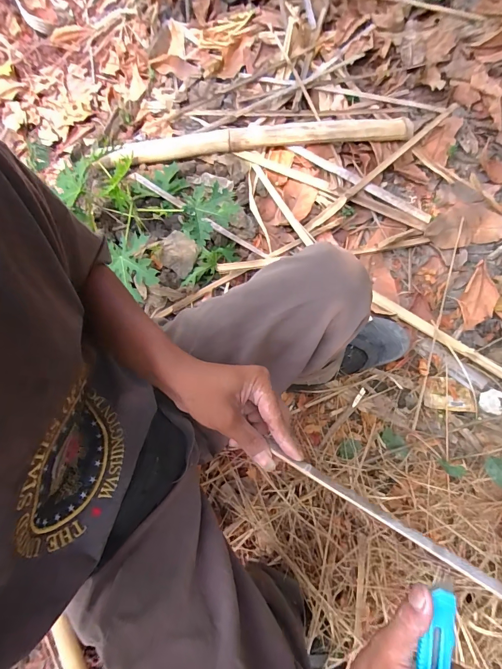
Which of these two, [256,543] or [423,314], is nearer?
[256,543]

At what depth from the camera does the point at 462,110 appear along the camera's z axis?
1.097 m

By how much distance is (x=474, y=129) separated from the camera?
3.568ft

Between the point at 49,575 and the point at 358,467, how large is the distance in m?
0.585

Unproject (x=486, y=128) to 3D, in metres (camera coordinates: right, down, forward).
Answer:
(0.716, -0.629, 1.079)

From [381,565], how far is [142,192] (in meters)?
0.968

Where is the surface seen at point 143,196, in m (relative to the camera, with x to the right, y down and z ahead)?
(-0.271, -0.349, 0.894)

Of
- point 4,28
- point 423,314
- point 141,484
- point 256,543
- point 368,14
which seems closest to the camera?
point 141,484

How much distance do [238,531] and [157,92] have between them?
4.253 feet

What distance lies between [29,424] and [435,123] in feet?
4.062

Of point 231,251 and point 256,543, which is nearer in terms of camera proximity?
point 256,543

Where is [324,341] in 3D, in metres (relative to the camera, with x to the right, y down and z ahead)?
(0.087, 0.008, 0.421)

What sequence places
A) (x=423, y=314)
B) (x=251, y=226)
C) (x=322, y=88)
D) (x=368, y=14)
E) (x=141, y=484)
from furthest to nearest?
(x=368, y=14)
(x=322, y=88)
(x=251, y=226)
(x=423, y=314)
(x=141, y=484)

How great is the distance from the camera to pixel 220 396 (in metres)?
0.314

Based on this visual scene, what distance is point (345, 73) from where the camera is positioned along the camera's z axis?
1113mm

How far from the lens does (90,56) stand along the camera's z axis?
146.6cm

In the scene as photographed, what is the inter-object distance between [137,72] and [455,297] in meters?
1.347

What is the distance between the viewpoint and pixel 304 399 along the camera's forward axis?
2.653 ft

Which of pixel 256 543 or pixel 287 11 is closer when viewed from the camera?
pixel 256 543

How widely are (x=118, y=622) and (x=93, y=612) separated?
38mm

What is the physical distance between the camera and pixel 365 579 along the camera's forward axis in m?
0.644

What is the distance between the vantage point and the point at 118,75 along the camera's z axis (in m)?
1.368

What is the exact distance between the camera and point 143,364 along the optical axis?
344 mm
